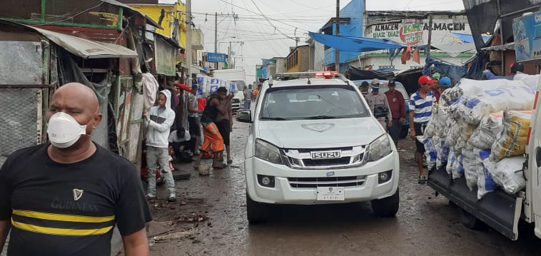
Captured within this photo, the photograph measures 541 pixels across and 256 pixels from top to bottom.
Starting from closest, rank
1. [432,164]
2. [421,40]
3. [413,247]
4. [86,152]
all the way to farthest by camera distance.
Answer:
1. [86,152]
2. [413,247]
3. [432,164]
4. [421,40]

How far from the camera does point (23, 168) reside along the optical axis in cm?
225

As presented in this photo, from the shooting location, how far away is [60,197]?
2167 mm

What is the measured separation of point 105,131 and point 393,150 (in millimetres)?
4046

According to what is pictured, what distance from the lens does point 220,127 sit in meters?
10.9

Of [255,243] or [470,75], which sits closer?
[255,243]

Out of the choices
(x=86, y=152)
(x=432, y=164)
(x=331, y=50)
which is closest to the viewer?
(x=86, y=152)

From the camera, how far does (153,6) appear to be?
94.9ft

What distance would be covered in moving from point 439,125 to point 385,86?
10725 mm

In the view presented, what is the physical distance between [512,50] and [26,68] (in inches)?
320

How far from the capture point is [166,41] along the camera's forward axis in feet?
39.9

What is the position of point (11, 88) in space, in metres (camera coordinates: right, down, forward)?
(-2.71, -0.42, 5.45)

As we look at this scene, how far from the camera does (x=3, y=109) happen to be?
18.0 feet

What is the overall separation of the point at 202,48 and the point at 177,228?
43876 mm

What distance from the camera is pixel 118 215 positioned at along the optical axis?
2288 mm

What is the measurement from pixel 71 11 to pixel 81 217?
21.1 feet

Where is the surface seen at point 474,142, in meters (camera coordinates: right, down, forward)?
(2.15, 0.16, 5.14)

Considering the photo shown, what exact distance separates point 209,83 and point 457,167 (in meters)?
18.0

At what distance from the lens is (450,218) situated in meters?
6.58

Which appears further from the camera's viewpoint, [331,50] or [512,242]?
[331,50]

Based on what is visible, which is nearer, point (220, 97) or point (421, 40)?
point (220, 97)

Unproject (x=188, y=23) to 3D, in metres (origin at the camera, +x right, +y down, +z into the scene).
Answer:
(-3.51, -4.51, 21.79)

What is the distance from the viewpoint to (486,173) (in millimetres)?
4959
